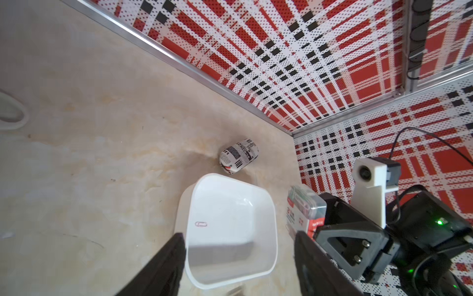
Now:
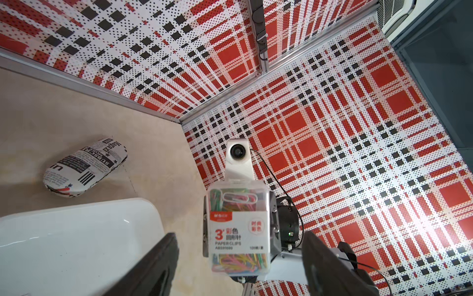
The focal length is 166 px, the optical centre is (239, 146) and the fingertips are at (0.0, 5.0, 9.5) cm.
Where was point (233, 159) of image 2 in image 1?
[360, 180]
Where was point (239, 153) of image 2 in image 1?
[367, 175]
